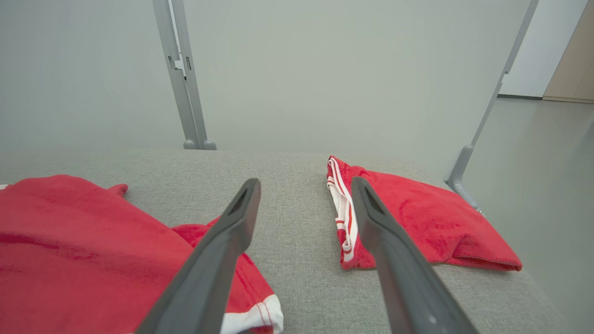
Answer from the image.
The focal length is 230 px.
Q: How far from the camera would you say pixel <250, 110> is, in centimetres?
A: Somewhere near 74.1 centimetres.
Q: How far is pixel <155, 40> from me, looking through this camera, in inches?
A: Pixel <155, 40> sits about 25.0 inches away.
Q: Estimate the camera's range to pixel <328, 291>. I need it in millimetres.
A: The depth is 216 millimetres.
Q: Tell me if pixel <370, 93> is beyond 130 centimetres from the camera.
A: no
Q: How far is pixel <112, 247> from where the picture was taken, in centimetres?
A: Approximately 19.3 centimetres.
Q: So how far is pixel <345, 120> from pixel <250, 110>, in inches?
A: Around 12.3 inches, point to point.
